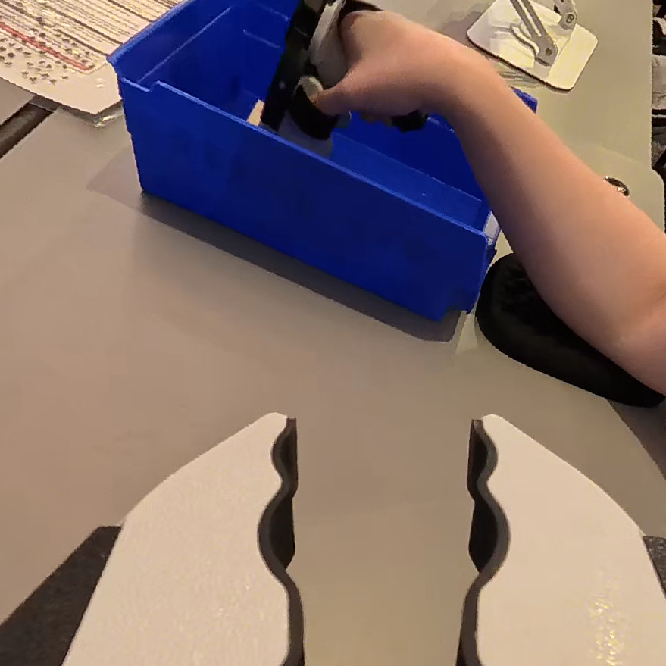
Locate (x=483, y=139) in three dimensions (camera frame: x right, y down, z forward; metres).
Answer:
(0.114, -0.132, 0.473)

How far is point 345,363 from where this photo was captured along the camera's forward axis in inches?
18.37

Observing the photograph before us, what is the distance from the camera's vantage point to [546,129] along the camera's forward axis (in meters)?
0.48

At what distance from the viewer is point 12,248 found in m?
0.48

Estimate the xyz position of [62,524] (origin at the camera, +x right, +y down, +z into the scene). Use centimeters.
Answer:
(-15.1, 11.2, 34.5)

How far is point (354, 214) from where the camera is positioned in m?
0.47

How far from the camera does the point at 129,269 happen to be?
1.592ft

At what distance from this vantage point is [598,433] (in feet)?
1.54

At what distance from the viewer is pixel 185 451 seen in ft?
1.28

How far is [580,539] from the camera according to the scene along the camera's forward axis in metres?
0.09

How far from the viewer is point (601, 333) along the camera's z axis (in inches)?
19.10

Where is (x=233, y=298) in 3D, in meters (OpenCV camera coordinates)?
(-0.071, -0.019, 0.487)
